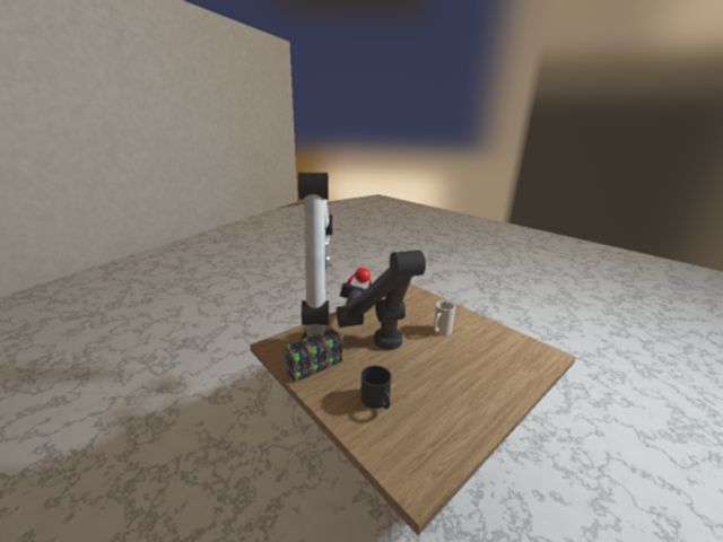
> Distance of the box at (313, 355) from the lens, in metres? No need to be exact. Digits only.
0.99
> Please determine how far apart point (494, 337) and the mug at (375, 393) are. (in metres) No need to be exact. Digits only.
0.57
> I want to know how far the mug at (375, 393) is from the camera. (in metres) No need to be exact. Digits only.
0.88
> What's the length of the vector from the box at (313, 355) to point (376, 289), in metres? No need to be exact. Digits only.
0.27
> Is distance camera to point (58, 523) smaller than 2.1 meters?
yes
